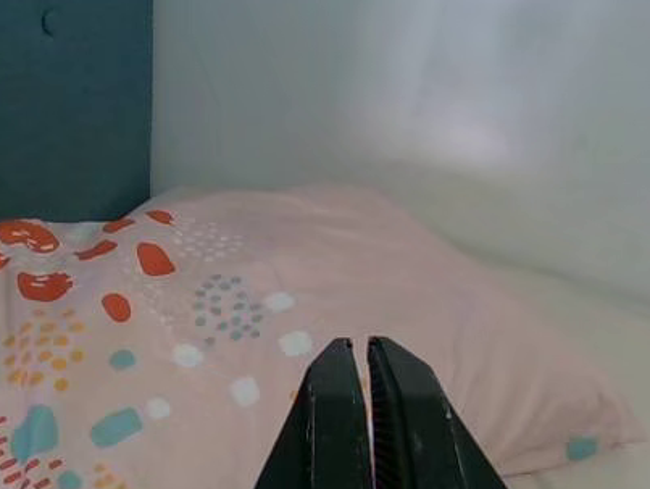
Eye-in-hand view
* **farther from lens, the point at [350, 462] or the point at [610, 297]:** The point at [610, 297].
* **depth diff the point at [491, 328] - the point at [65, 318]:** 0.14 metres.
* **farther one between the point at [241, 451] and the point at [392, 233]:** The point at [392, 233].
